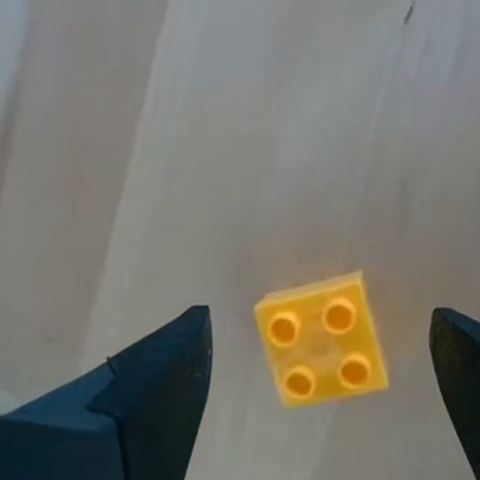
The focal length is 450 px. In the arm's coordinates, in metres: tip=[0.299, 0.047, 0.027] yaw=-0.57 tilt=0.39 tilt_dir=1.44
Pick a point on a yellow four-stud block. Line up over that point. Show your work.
Yellow four-stud block: at (320, 338)
Where the gripper would land: (324, 325)
Gap right in the image ≈ -0.001 m
Gap up in the image ≈ -0.004 m
Image right, in the arm's axes = (cos(yaw), sin(yaw)) = (cos(-0.57), sin(-0.57)) = (0.842, -0.540)
Image up, in the arm's axes = (-sin(yaw), cos(yaw)) = (0.540, 0.842)
Move = gap right × image right + gap up × image up = -0.001 × (0.842, -0.540) + (-0.004) × (0.540, 0.842) = (-0.003, -0.003) m
Goal = tip + move = (0.299, 0.047) + (-0.003, -0.003) = (0.296, 0.044) m
Distance to move = √((-0.003)² + (-0.003)²) = 0.004 m
Lined up before moving (within 0.02 m)? 0.004 < 0.02, so yes
